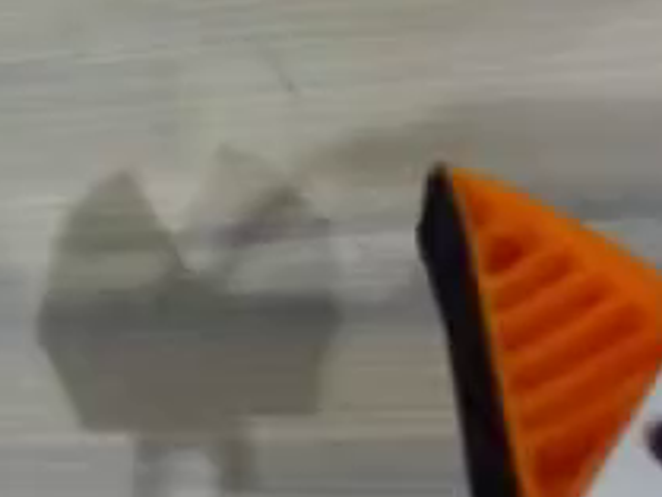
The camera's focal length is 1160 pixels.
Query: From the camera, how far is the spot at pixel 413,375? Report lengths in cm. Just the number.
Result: 34.3
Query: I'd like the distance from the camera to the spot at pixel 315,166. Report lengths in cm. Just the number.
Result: 34.0
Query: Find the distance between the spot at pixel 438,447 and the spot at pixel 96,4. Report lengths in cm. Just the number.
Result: 16.2
